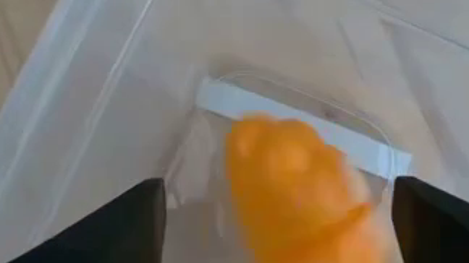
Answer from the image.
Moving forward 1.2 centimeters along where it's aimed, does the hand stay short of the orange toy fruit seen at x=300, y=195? Yes.
